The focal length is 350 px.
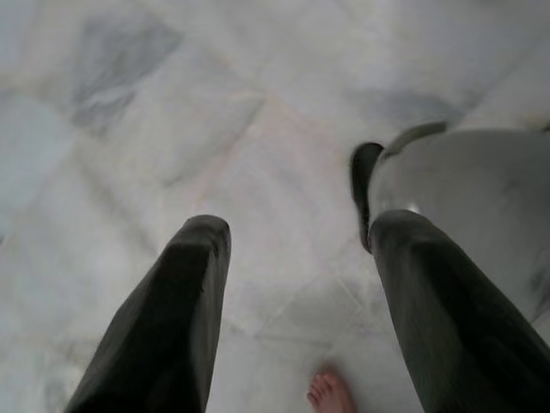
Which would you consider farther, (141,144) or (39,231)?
(39,231)

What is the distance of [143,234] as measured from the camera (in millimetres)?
699

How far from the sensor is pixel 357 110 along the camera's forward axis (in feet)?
1.945

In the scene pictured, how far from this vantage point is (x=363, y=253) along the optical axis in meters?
0.637

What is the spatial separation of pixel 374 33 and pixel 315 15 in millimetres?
100

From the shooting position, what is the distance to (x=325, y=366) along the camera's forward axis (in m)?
0.683

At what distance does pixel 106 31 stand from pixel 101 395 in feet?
2.319

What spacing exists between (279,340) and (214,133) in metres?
0.416

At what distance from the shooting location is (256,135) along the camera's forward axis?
626 mm

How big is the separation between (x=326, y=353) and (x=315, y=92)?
48.7 cm

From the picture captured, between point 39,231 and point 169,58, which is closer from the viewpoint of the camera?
point 169,58

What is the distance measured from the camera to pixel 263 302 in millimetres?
680

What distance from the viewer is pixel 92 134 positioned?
0.678 meters

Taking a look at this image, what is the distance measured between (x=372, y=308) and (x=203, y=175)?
1.311 feet

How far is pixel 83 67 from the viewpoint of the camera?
654mm

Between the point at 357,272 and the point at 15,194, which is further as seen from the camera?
the point at 15,194

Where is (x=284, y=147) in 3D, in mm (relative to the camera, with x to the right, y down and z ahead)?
(9, -102, 623)

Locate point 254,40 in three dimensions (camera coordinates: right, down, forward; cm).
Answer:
(-4.1, -28.0, 59.4)

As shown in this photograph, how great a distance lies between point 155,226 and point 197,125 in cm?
21.7

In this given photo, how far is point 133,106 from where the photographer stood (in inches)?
25.59

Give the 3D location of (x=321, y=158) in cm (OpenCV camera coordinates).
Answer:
(7.5, -8.2, 61.7)
